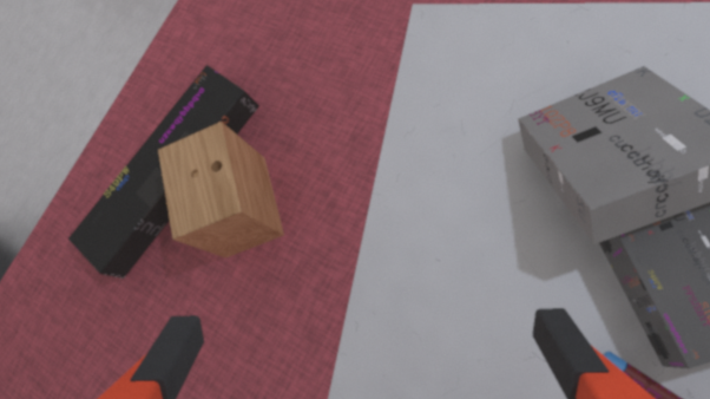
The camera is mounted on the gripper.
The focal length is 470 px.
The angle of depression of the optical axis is 66°.
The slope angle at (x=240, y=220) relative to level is 90°.
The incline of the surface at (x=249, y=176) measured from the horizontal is 90°.
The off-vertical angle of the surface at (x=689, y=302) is 90°.
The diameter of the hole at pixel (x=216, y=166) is 0.8 cm.
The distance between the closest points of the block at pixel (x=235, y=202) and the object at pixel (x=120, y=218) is 0.6 cm.
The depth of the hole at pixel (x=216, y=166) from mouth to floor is 0.8 cm.
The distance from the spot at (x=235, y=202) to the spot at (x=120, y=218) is 11.9 cm.
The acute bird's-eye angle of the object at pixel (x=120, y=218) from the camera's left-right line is 51°.
